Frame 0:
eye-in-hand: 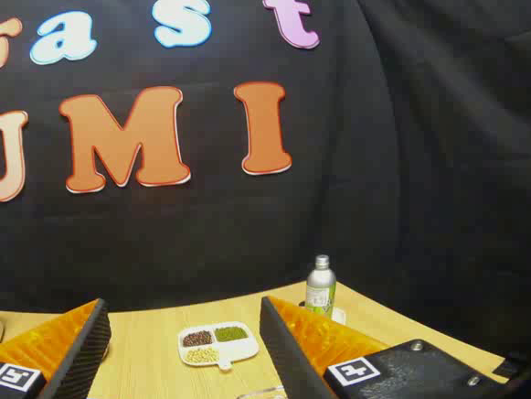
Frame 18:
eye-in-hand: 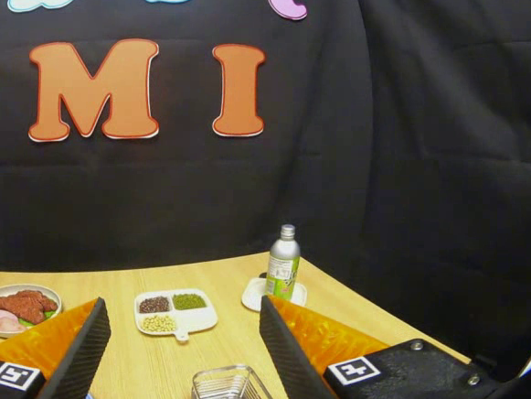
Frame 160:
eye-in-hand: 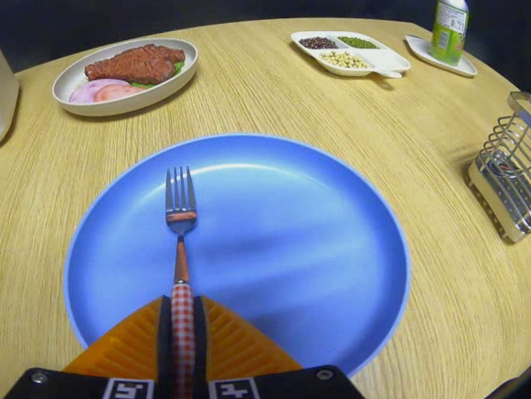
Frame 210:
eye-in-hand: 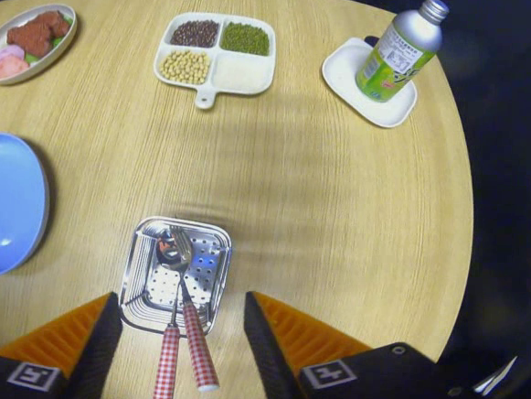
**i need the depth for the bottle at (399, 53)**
25.4 cm.

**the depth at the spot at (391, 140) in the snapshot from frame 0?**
94.9 cm.

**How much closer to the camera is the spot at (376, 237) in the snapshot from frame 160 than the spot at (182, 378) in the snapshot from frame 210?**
7.8 cm.

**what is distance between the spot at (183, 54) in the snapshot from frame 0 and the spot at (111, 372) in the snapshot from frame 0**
91.1 cm.

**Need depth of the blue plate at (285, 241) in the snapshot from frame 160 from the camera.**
18.9 cm.

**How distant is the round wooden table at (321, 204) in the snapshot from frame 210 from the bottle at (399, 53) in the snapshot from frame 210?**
20.4 cm.

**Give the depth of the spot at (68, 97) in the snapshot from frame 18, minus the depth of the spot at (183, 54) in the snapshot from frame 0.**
-16.2 cm.

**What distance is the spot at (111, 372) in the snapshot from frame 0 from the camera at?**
41.0 cm.

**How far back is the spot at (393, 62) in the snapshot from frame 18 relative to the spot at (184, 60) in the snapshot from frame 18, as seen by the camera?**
17.4 cm.

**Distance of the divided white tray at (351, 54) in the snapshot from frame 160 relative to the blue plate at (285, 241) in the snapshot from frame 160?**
32.1 cm.

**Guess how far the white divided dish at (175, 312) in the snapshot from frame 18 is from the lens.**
49.9 cm.

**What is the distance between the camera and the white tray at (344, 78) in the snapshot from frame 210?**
35.5 cm.

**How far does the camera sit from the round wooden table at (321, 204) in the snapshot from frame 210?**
32.5 cm.

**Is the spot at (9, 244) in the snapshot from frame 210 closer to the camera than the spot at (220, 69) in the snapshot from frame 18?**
Yes.

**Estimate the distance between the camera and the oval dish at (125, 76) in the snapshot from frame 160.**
30.5 cm.

